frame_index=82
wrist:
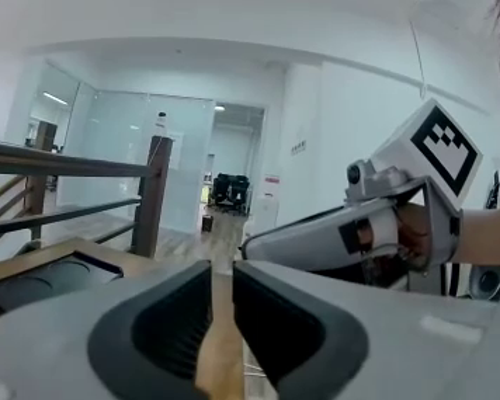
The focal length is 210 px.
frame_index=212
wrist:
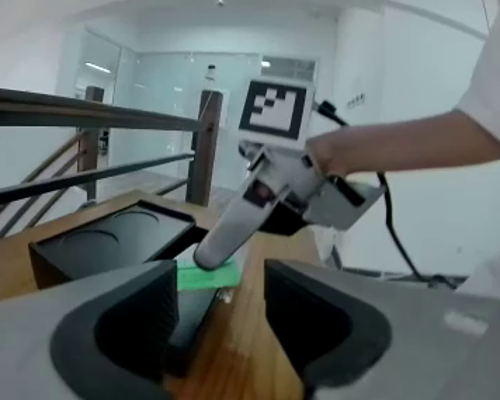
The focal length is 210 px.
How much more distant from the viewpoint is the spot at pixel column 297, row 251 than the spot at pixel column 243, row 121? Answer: 0.33 m.
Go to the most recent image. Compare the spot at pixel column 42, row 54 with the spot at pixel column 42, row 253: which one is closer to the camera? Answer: the spot at pixel column 42, row 253
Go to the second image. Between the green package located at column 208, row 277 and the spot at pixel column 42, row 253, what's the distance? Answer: Approximately 0.22 m.
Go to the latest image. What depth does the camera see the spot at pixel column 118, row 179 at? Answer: Looks like 2.98 m.
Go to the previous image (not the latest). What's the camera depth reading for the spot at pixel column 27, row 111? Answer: 1.77 m from the camera.
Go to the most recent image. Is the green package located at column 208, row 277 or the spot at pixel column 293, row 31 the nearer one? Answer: The green package located at column 208, row 277, I think.
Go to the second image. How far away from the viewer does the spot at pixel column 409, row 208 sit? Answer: It's about 1.46 m away.
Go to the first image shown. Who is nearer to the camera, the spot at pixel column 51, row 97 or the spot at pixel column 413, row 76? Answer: Going with the spot at pixel column 413, row 76.
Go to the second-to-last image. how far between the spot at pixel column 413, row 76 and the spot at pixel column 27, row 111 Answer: Roughly 4.56 m.
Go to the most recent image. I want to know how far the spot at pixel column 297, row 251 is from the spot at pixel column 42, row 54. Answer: Estimated: 3.70 m.
